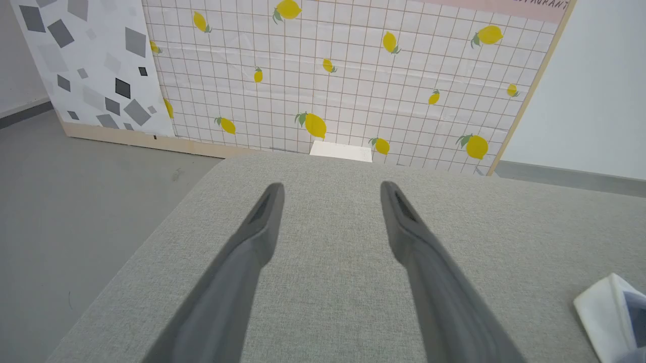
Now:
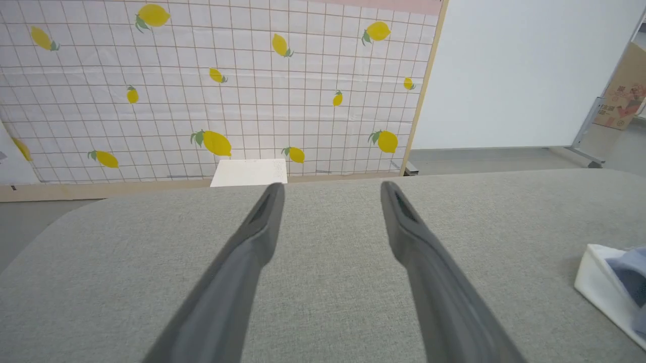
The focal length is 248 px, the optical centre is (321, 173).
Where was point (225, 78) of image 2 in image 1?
[334, 69]
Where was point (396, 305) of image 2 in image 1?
[496, 263]
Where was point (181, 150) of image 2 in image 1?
[285, 127]
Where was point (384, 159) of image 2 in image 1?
[469, 164]
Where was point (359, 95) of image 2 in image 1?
[456, 96]
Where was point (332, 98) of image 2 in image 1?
[429, 96]
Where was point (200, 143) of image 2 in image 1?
[301, 123]
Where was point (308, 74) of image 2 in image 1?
[410, 72]
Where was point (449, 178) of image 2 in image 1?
[550, 185]
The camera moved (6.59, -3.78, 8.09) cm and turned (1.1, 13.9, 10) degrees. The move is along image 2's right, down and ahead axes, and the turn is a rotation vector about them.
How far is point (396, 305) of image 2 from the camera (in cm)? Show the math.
Same point in image 1: (496, 263)
Lens distortion: small
Corrected for the turn = (496, 263) rotated by (-1.1, -13.9, -10) degrees = (430, 233)
Parallax in y = 233 - 305 = -72 px
Pixels from centre = 233 - 173 = 60 px
Depth = (focal length * move down - pixels from centre * move ahead) / parallax = (248 * (-3.78) - 60 * 8.09) / (-72) = (-937.44 - 485.4) / (-72) = -1422.84 / (-72) = 19.8 cm
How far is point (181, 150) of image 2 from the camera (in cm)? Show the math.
Same point in image 1: (285, 127)
Lens distortion: small
Corrected for the turn = (285, 127) rotated by (-1.1, -13.9, -10) degrees = (213, 142)
Parallax in x = 213 - 181 = 32 px
Pixels from centre = 213 - 321 = -108 px
Depth = (focal length * move right - pixels from centre * move ahead) / parallax = (248 * 6.59 - (-108) * 8.09) / 32 = (1634.32 - (-873.72)) / 32 = 2508.04 / 32 = 78.4 cm
